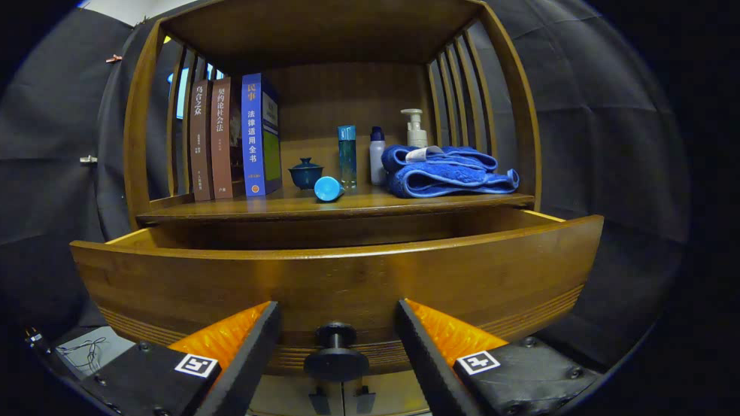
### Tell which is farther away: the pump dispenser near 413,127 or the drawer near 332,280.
My answer is the pump dispenser.

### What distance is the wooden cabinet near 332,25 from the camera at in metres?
About 0.333 metres.

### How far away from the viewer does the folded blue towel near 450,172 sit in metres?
Approximately 0.298 metres.

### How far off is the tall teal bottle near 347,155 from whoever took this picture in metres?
Its depth is about 0.485 metres.

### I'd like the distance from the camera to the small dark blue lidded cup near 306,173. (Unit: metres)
That's 0.459 metres.

